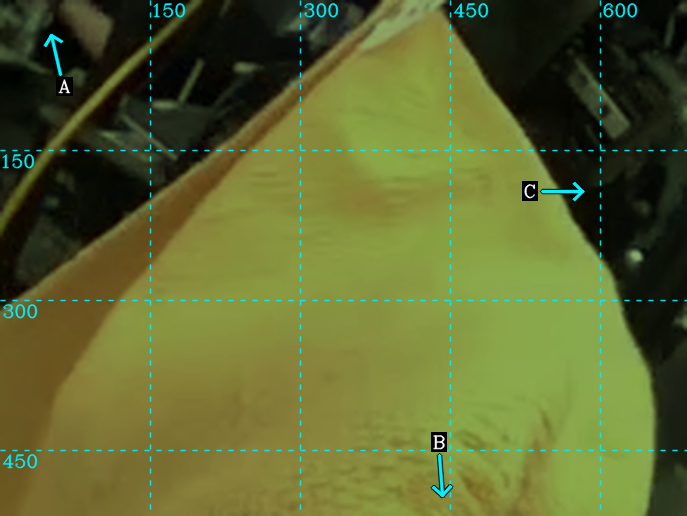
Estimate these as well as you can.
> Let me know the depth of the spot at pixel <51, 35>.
238.4 centimetres.
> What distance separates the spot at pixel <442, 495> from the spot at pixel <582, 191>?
40.4 centimetres.
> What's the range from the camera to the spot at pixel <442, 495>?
9.0 centimetres.
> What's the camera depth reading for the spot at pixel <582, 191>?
47.8 centimetres.
